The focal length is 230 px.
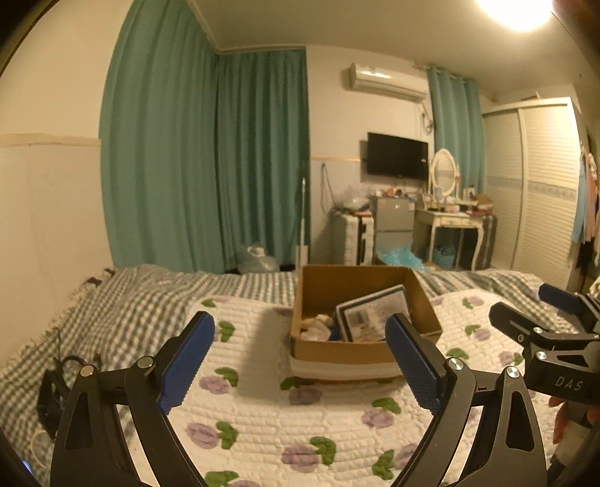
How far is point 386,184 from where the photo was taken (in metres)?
2.147

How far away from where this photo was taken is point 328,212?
7.271 feet

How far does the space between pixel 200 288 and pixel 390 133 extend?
2.301 m

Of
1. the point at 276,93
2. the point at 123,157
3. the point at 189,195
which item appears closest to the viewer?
the point at 123,157

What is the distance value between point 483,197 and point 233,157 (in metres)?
2.709

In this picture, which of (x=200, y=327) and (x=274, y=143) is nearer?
(x=200, y=327)

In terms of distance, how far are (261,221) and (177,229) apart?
103.8 cm

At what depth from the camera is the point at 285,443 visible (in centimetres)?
20.2

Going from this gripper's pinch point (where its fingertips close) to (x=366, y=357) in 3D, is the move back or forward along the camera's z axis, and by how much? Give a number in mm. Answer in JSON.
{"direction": "forward", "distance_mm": 118}

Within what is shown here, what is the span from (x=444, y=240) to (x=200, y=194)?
97.33 inches

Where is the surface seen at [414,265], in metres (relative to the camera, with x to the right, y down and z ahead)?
(0.880, 0.096, 1.589)

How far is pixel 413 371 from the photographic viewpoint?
77mm

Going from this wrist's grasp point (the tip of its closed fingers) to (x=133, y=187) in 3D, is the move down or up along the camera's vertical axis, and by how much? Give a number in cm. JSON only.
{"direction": "up", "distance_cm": 31.9}

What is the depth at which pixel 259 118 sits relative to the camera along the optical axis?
1.950 meters

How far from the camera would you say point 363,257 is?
196.9cm

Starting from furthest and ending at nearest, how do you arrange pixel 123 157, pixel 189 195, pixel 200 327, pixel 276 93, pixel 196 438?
pixel 276 93
pixel 189 195
pixel 123 157
pixel 196 438
pixel 200 327

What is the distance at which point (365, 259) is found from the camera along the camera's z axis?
1.963 m

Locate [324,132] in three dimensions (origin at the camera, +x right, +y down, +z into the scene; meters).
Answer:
(0.253, -1.157, 2.017)

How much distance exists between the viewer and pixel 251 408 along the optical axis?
24.6 centimetres

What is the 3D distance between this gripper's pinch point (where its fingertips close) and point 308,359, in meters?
0.165

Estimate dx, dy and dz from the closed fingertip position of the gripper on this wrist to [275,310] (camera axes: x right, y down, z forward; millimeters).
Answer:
(-40, 70, 274)

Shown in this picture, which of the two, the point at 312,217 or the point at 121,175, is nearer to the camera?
the point at 121,175

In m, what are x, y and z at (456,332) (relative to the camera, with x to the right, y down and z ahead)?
(0.305, 0.155, 0.350)

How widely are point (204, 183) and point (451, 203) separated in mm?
2393

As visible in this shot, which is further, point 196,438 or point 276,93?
point 276,93

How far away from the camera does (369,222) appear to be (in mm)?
1845

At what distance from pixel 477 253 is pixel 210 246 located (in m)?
2.688
